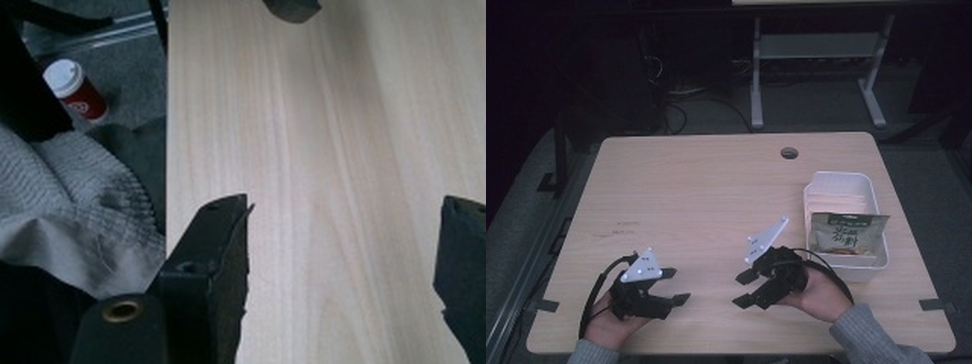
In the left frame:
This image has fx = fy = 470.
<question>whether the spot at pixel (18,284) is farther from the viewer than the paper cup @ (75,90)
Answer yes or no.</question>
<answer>no</answer>
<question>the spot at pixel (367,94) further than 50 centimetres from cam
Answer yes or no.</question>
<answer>no</answer>
